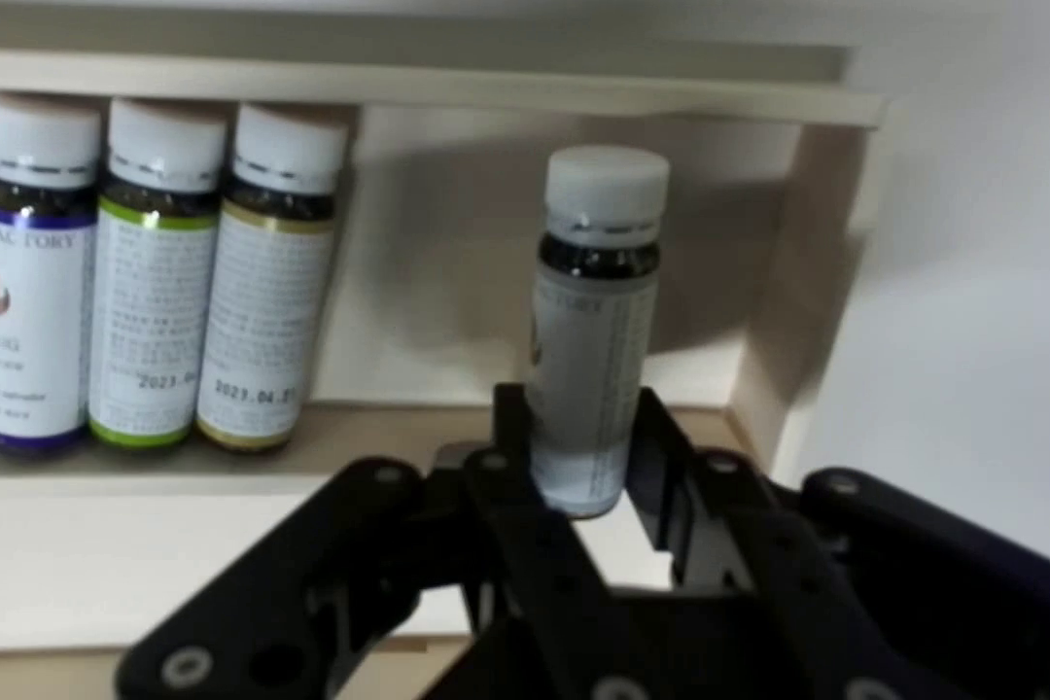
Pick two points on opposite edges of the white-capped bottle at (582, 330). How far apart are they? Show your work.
Real size ≈ 2.4 cm
Edges: (532, 325), (650, 338)
Apparent size = √((650 − 532)² + (338 − 325)²) = 119 px
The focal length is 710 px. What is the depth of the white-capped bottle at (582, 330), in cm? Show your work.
Depth = focal length × real size ÷ apparent size = 710 × 2.4 ÷ 119 = 14.3 cm
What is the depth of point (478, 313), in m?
0.178
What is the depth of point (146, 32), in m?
0.148
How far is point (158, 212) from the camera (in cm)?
14.6
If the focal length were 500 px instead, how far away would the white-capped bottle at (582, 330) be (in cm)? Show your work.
Depth = focal length × real size ÷ apparent size = 500 × 2.4 ÷ 119 = 10.1 cm
